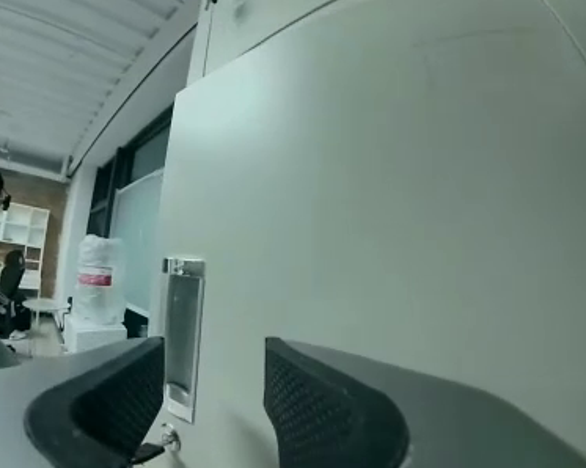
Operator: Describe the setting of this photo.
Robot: Indoors, in an office-like room.
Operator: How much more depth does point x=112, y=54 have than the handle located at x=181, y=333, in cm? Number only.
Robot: 112
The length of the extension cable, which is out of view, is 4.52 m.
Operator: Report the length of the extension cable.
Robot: The extension cable is 4.52 m long.
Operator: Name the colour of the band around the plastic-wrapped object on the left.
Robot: The band around the plastic-wrapped object is red.
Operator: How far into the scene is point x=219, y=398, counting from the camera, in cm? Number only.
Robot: 14
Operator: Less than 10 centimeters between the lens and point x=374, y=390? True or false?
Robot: True.
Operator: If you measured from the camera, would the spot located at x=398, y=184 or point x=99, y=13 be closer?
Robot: spot located at x=398, y=184
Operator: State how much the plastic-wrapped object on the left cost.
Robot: Can't tell from the photo.
